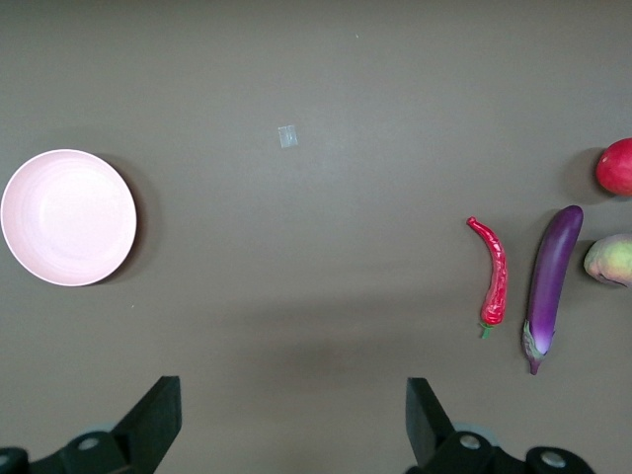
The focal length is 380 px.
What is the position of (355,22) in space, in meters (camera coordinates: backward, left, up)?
(-0.543, -0.051, 0.313)

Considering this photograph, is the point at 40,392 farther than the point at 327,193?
Yes

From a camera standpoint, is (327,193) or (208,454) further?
(208,454)

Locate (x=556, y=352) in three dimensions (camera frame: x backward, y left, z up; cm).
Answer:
(-56.9, -35.6, -16.6)

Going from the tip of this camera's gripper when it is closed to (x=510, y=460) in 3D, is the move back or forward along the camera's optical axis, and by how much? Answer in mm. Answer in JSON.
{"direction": "back", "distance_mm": 60}

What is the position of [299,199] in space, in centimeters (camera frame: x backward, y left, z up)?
(-56.6, 2.9, 6.1)

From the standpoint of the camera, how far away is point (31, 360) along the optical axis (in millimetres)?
599

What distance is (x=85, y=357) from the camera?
0.60 m

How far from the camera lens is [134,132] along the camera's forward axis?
566 millimetres

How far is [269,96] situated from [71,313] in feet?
1.48

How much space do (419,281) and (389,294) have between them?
0.05 metres

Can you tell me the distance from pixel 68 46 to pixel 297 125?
35.8 centimetres

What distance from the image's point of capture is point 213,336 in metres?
0.59

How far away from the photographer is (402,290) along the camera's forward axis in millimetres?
571

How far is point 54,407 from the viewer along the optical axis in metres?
0.60

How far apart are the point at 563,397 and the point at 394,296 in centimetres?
29.9

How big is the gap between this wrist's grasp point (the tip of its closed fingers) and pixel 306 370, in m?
0.44

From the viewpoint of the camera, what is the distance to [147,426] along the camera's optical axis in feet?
0.40

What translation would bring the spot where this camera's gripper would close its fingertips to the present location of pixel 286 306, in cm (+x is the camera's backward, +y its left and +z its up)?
(-41.4, 3.8, -3.6)

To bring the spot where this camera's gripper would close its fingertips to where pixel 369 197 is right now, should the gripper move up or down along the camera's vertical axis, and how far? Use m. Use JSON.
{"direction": "up", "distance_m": 0.127}

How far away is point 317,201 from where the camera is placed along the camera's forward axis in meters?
0.56

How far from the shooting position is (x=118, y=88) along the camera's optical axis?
22.11 inches

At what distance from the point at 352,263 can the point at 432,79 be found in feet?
0.95

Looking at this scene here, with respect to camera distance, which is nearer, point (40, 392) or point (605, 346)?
point (605, 346)

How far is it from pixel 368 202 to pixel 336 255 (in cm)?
9.1
